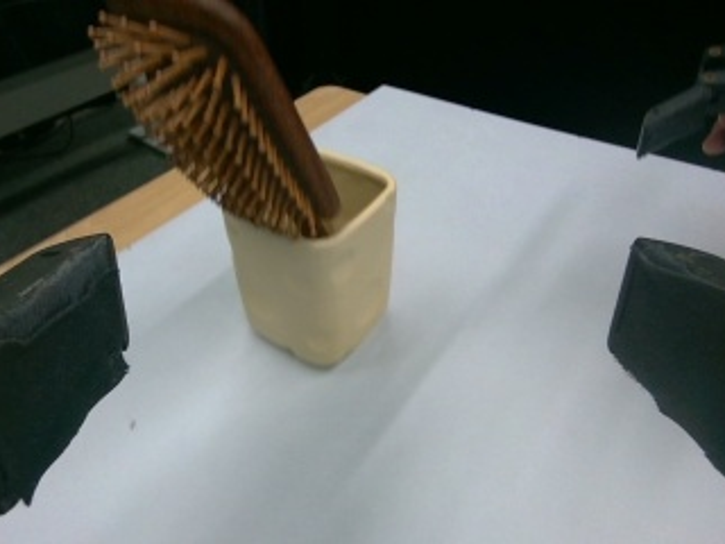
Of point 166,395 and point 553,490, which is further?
point 166,395

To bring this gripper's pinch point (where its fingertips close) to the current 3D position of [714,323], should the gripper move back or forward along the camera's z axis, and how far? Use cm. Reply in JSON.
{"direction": "back", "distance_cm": 4.1}

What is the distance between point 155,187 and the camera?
0.507 meters

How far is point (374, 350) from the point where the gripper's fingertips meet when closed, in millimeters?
226

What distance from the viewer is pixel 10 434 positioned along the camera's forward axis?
5.8cm

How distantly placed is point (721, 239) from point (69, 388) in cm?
48.6

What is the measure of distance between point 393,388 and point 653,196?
0.321 meters

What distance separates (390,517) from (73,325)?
227 millimetres

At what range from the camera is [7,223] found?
4.741 ft

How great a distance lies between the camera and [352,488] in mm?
265

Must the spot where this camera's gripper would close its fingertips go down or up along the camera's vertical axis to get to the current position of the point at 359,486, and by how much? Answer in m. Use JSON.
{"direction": "down", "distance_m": 0.110}

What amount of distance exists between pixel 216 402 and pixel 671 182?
0.451m

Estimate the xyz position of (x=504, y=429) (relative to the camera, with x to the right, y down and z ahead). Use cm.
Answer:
(8.3, 9.3, 29.4)

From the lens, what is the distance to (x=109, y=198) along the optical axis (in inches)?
61.15

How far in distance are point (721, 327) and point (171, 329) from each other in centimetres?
33.2

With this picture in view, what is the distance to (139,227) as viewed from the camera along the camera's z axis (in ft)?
1.483

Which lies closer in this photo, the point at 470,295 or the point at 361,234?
the point at 361,234

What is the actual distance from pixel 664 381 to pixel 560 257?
0.342m

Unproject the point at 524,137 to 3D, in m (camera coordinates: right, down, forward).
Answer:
(0.174, -0.146, 0.541)

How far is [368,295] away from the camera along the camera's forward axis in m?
0.307

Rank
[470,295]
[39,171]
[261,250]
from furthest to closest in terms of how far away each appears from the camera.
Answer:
[39,171]
[470,295]
[261,250]

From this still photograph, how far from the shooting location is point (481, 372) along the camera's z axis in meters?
0.323

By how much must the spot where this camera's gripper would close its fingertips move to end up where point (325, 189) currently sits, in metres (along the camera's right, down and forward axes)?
(-0.021, -0.045, 0.118)

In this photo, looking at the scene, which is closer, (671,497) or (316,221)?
(316,221)

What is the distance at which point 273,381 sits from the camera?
1.027 feet

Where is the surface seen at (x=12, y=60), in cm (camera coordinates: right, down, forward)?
(-115.9, -70.2, 153.6)

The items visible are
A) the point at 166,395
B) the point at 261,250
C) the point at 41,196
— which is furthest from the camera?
the point at 41,196
